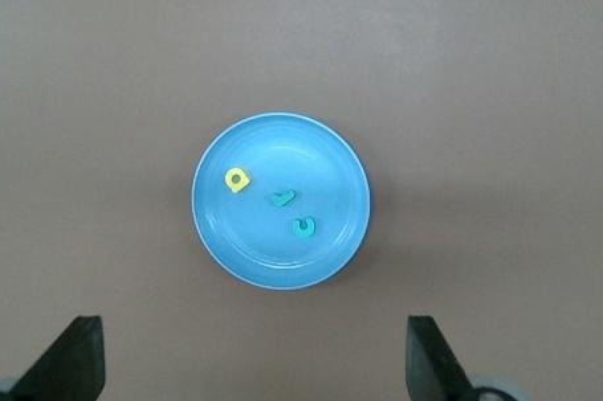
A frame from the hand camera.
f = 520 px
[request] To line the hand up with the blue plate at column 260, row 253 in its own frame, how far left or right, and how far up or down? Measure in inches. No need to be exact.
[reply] left: 1 inch, down: 4 inches
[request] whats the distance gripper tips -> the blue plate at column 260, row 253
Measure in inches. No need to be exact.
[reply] 17 inches
